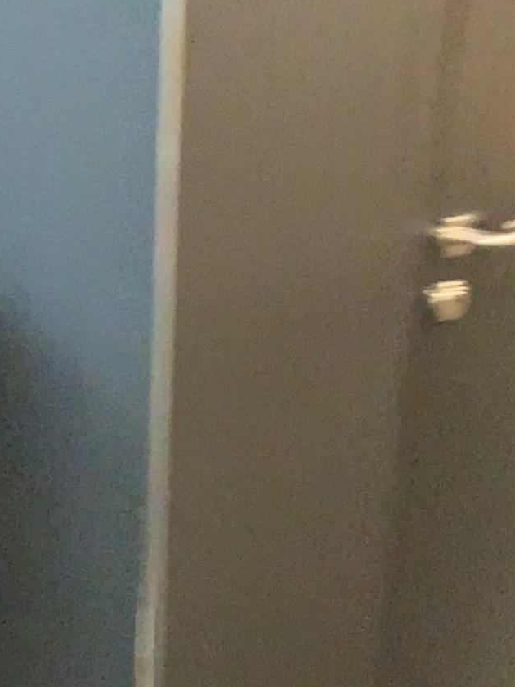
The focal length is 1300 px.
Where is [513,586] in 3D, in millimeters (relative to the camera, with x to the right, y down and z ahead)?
(423, 402, 2162)

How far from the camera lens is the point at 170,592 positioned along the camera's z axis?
1381mm

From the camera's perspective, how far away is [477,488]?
1966 mm

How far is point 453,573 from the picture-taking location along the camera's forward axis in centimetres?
197

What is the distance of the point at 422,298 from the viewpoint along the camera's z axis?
5.56ft

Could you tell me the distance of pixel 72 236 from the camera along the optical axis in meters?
1.34

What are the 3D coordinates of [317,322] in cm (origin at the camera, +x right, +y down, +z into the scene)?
(7, -2, 151)

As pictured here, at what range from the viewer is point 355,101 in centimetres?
147

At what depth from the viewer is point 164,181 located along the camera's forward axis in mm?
1240

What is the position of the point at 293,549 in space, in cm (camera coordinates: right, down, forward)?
(4, 25, 157)

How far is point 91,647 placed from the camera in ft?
4.77

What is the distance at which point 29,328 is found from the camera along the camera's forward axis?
1.41 meters
